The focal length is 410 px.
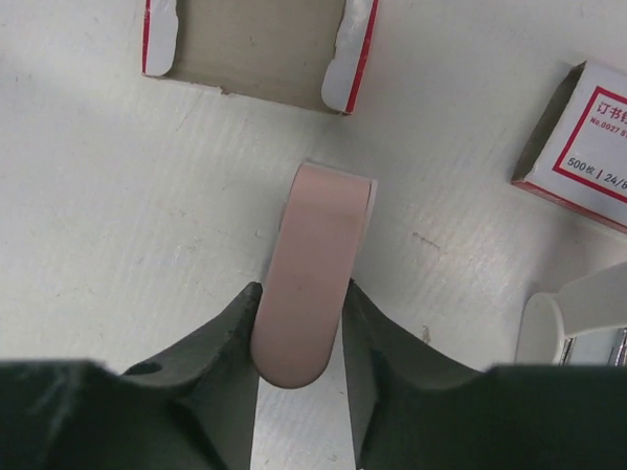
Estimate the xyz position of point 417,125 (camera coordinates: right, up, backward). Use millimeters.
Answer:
(35, 37, -139)

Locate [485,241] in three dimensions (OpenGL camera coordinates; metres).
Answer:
(0.060, -0.002, -0.143)

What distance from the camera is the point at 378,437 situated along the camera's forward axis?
8.0 cm

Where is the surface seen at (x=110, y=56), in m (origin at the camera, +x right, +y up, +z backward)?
(-0.073, 0.064, -0.146)

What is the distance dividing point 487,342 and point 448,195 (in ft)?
0.19

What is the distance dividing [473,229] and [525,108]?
0.04m

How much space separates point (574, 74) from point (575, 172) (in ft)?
0.10

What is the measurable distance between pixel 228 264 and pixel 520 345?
4.37 inches

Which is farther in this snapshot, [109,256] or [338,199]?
[109,256]

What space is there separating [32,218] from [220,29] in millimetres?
105

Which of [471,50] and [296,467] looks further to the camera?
[296,467]

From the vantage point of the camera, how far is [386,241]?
0.483ft

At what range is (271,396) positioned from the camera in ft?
0.54

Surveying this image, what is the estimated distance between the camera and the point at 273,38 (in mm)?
138

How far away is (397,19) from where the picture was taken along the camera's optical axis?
13.4 cm

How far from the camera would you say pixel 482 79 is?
0.441 feet

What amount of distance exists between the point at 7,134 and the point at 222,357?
140mm

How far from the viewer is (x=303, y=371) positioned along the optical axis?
0.11m

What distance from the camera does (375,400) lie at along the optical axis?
8.2 centimetres

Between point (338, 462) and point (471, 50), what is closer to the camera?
point (471, 50)

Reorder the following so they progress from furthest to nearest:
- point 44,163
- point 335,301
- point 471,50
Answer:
point 44,163 > point 471,50 > point 335,301

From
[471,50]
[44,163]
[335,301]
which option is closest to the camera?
[335,301]

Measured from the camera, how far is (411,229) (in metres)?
0.14
